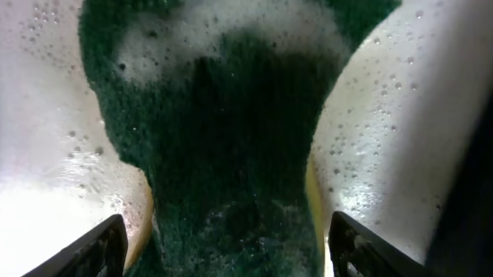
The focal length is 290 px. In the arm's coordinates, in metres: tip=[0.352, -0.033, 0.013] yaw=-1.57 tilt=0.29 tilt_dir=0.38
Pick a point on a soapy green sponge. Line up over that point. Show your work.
Soapy green sponge: pixel (229, 126)
Going straight down, the gripper lands at: (226, 229)
Offset right in the image: about 0.000 m
Offset up in the image: about 0.034 m
Image right, in the arm's axes = (cos(yaw), sin(yaw)) = (cos(-1.57), sin(-1.57)) = (0.001, -1.000)
Image up, in the arm's axes = (-sin(yaw), cos(yaw)) = (1.000, 0.001)
Move = offset right * image right + offset up * image up = 0.000 * (0.001, -1.000) + 0.034 * (1.000, 0.001) = (0.034, 0.000) m
Target = tip + move = (0.352, -0.033) + (0.034, 0.000) = (0.386, -0.033) m
Length of the move = sqrt(0.034^2 + 0.000^2) = 0.034 m
Already lined up (within 0.02 m)? 0.034 >= 0.02, so no
